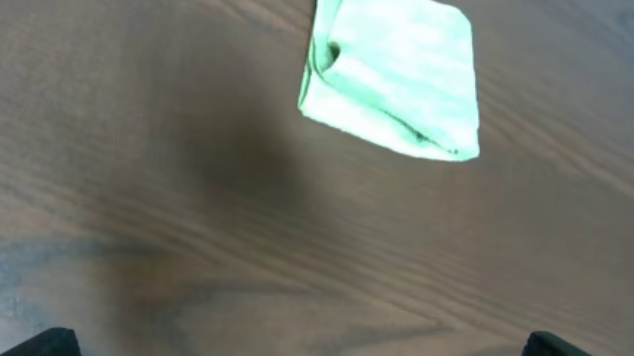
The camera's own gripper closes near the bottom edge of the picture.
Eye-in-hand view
Operator: Left or right of the claw is the green cloth at (387, 87)?
Robot: right
Operator: Along the approach vector, what's the offset from the TCP to the green cloth at (387, 87)? A rough figure will do.
Robot: approximately 27 cm
